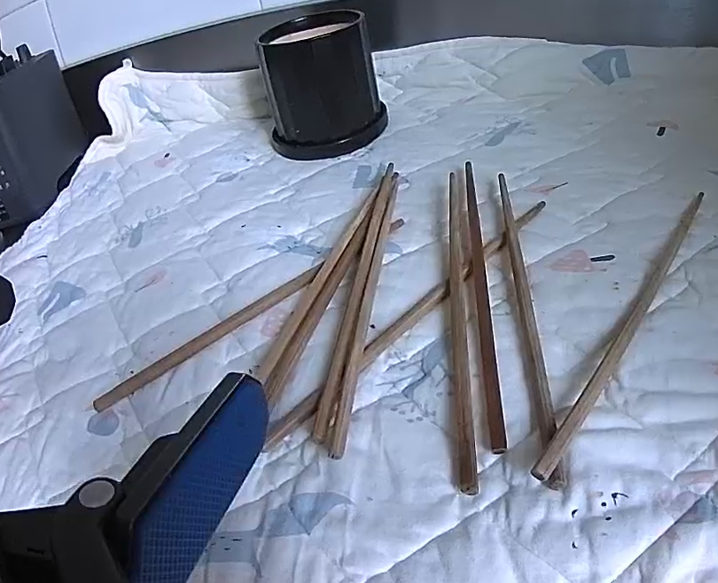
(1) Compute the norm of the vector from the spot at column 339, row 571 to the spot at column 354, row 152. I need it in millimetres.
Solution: around 323 millimetres
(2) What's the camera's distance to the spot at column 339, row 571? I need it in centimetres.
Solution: around 18.4 centimetres
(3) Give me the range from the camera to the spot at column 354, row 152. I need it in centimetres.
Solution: around 42.7 centimetres
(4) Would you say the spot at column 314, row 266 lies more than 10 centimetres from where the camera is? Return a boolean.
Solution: true
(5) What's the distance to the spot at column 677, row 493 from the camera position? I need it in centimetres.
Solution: around 16.4 centimetres
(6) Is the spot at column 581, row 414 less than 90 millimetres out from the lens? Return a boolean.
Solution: false
